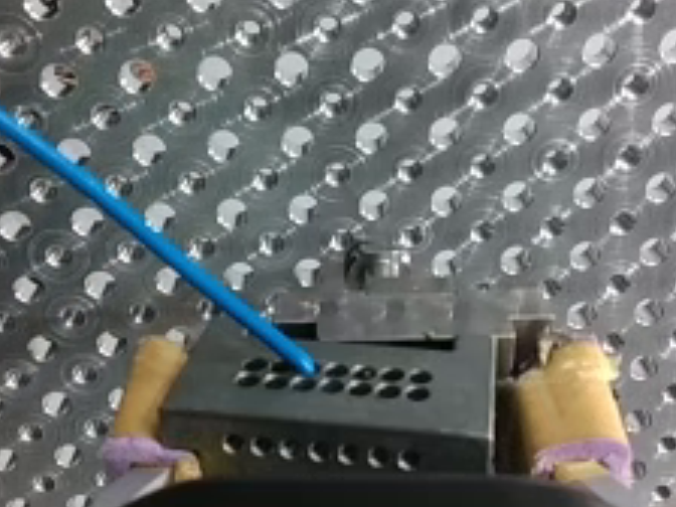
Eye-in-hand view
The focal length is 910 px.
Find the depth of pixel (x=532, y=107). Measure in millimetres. 241 millimetres.
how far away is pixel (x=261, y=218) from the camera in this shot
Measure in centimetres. 25.1 centimetres.
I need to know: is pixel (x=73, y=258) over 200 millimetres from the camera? Yes.
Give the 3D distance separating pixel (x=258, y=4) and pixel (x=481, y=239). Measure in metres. 0.090 metres.
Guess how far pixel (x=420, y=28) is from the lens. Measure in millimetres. 230 millimetres.
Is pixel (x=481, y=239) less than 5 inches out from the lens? No.
